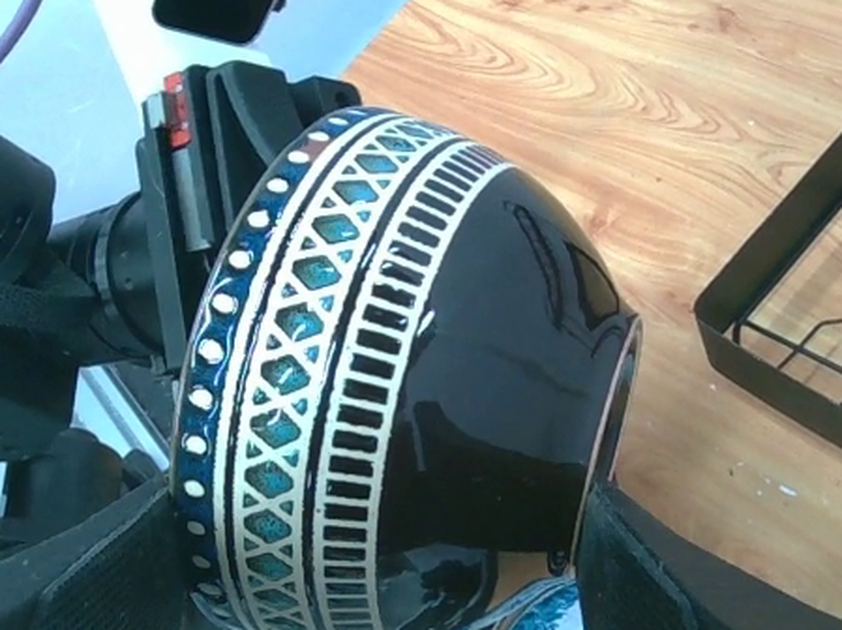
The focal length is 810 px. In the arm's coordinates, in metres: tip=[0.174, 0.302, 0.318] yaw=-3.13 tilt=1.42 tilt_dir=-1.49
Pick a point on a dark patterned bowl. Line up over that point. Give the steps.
Dark patterned bowl: at (411, 364)
Going straight down, the gripper lands at: (386, 485)
Error right in the picture ≈ 0.020 m
Error up in the picture ≈ 0.004 m
Picture right, in the arm's axes = (cos(yaw), sin(yaw)) = (cos(-3.13), sin(-3.13)) = (-1.000, -0.012)
Picture up, in the arm's axes = (-sin(yaw), cos(yaw)) = (0.012, -1.000)
Move = error right * picture right + error up * picture up = 0.020 * (-1.000, -0.012) + 0.004 * (0.012, -1.000) = (-0.020, -0.004) m
New position = tip + move = (0.174, 0.302) + (-0.020, -0.004) = (0.154, 0.298) m
Distance to move = sqrt((-0.020)^2 + (-0.004)^2) = 0.02040 m
Lined up to begin with (within 0.02 m)? 0.02040 >= 0.02, so no
